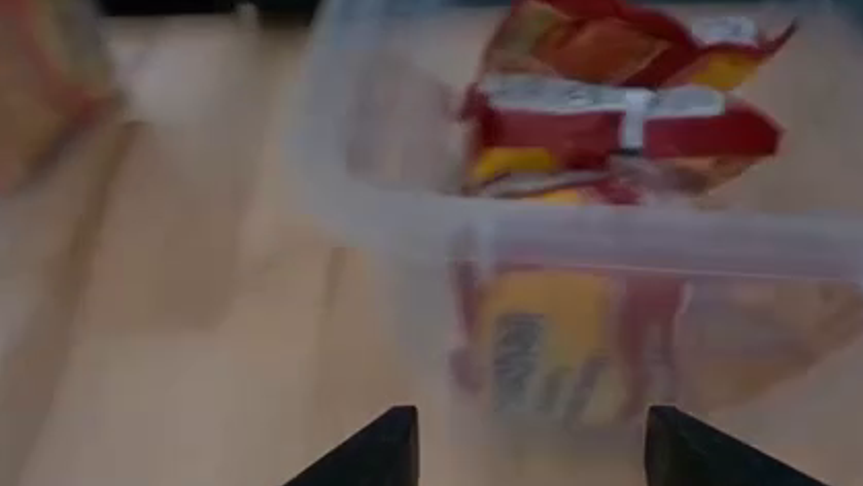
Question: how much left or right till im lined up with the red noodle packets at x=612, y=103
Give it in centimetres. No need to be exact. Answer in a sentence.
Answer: I need to move sideways to line up with the red noodle packets at x=612, y=103, and the move is 4 centimetres right.

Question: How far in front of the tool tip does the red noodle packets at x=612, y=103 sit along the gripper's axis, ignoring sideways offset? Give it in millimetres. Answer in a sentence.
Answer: Counting only the direction the gripper points, the red noodle packets at x=612, y=103 is ahead of the jaw tips by 151 millimetres.

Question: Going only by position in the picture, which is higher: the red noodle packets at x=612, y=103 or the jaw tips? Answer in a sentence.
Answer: In the picture, the red noodle packets at x=612, y=103 appears higher than the jaw tips.

